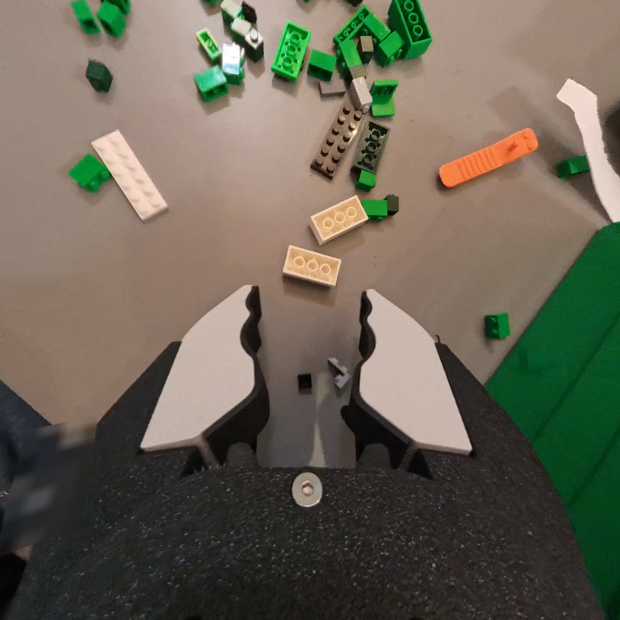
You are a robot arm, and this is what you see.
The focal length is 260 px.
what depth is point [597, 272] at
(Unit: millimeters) ~167 millimeters
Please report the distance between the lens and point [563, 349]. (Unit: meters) ~0.149 meters
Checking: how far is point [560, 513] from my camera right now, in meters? ~0.050 meters
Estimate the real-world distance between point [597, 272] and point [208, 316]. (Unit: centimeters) ~23.6 centimeters
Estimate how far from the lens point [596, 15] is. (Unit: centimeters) ~20.1 centimeters
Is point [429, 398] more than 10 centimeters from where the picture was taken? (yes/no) no
